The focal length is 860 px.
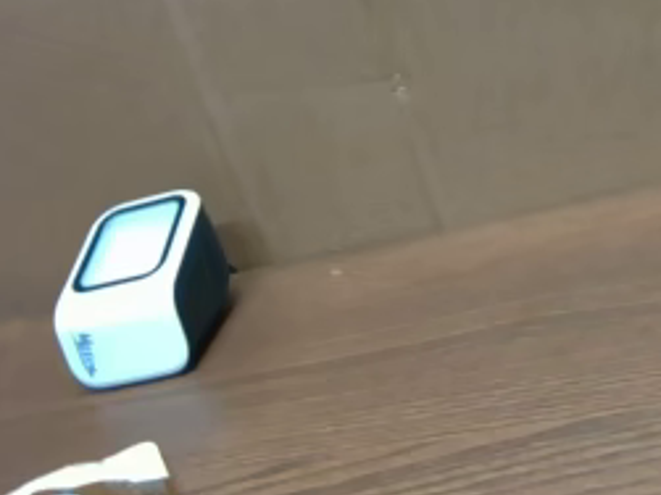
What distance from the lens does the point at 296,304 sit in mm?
629

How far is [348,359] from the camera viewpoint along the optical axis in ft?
1.735

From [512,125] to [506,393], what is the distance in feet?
0.785

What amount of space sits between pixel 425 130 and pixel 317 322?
162 mm

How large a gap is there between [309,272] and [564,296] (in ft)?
0.771

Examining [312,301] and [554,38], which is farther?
[312,301]

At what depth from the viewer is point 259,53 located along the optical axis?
641 mm

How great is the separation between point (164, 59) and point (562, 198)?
314 mm

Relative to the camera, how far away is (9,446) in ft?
1.939

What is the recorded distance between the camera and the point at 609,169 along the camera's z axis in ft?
1.958

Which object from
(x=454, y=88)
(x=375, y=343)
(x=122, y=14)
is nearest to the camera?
(x=375, y=343)

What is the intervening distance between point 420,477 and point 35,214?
49.2 cm

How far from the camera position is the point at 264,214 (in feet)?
2.309

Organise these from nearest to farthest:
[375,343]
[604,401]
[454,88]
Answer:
[604,401] < [375,343] < [454,88]

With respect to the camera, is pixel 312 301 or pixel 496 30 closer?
pixel 496 30

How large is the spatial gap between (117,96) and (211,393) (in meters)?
0.266

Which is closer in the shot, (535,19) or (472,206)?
(535,19)

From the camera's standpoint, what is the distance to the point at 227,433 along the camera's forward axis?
50.6 centimetres

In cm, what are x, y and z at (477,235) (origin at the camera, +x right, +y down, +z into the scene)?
(11.1, -0.9, 62.5)

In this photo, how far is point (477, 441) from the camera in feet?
1.342

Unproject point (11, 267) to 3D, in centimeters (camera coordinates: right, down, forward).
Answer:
(-27.5, 1.8, 81.7)

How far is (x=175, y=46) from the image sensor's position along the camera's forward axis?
0.660 metres

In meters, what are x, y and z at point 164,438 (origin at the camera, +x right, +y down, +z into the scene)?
(-0.094, 0.112, 0.527)
